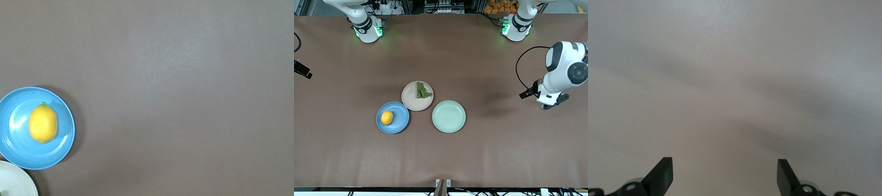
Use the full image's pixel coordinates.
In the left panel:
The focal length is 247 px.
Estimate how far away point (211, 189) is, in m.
0.619
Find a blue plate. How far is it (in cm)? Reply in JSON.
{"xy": [14, 137], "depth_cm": 59.6}
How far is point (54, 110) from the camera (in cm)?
59.1
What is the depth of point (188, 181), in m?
0.617
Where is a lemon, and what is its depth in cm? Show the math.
Pixel: (44, 123)
Opposite edges: (42, 102), (42, 142)
Size in the image = 142 − 102 = 40 px
True size ≈ 9.1 cm
Depth = focal length × true size / size in the image = 247 × 9.1 / 40 = 56.2 cm
